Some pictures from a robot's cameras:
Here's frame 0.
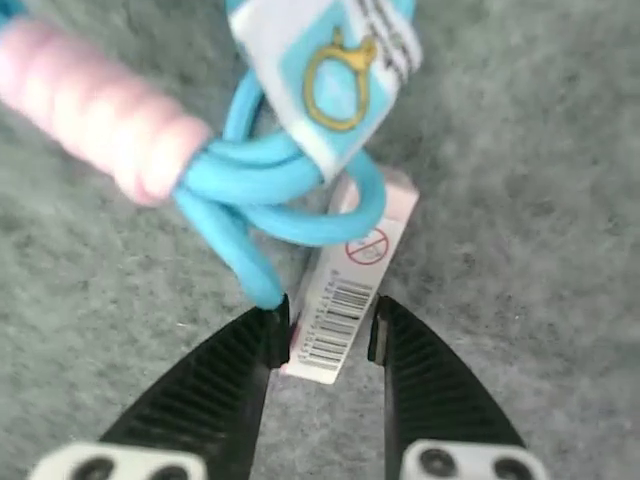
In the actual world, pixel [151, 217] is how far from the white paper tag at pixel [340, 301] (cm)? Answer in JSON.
{"result_cm": 5}

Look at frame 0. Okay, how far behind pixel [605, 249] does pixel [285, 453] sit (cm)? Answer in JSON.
{"result_cm": 4}

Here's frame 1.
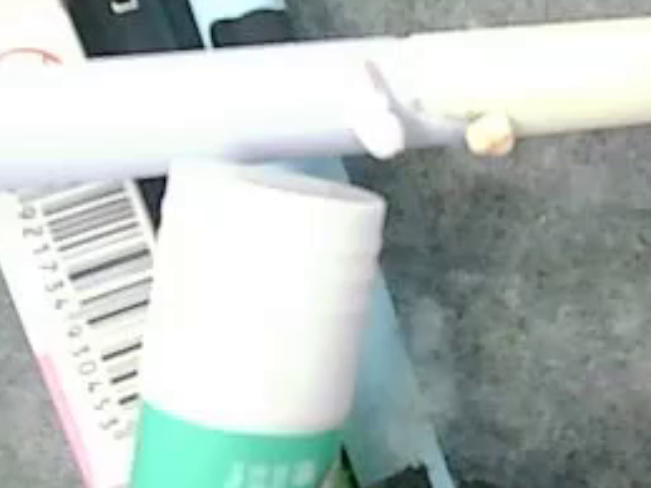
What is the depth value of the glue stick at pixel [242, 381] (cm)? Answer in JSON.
{"result_cm": 10}

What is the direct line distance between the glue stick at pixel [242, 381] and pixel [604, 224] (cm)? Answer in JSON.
{"result_cm": 6}

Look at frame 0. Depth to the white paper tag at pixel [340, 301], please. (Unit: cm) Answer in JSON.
{"result_cm": 11}

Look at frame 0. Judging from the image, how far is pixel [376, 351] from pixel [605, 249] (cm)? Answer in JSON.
{"result_cm": 7}

